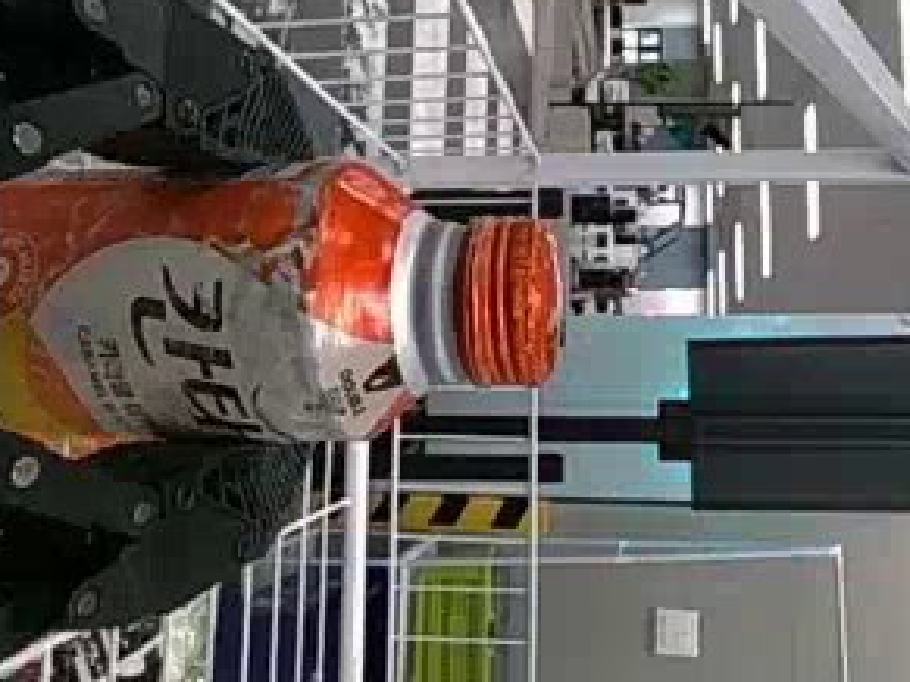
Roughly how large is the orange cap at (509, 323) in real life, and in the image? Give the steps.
Physical span ≈ 3.4 cm
Endpoints: (509, 220), (509, 383)
Apparent span = 383 - 220 = 163 px
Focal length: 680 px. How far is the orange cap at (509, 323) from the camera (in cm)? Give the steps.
Depth = focal length × physical span / apparent span = 680 × 3.4 / 163 = 14.2 cm
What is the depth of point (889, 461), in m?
1.259
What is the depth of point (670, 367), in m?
2.022
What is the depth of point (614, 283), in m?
8.451
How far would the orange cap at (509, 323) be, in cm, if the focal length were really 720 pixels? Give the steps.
Depth = focal length × physical span / apparent span = 720 × 3.4 / 163 = 15.0 cm
